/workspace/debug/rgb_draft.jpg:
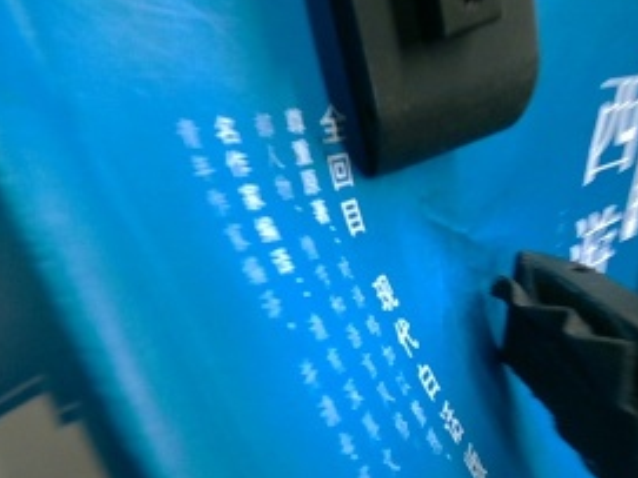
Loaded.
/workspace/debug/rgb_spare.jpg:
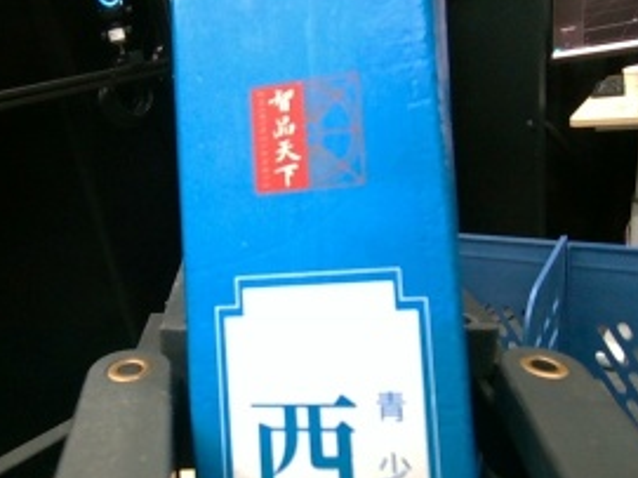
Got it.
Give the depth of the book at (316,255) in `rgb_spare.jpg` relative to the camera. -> 69 millimetres.
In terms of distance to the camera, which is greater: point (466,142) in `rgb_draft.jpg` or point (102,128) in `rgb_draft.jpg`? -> Point (466,142) in `rgb_draft.jpg`.
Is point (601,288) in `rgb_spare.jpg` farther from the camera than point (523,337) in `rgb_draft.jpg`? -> Yes.
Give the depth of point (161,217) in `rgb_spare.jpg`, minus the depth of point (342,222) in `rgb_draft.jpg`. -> 1446 millimetres.
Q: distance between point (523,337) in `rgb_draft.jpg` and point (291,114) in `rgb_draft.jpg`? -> 52 millimetres.
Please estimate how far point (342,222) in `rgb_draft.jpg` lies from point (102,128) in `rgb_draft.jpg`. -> 35 millimetres.
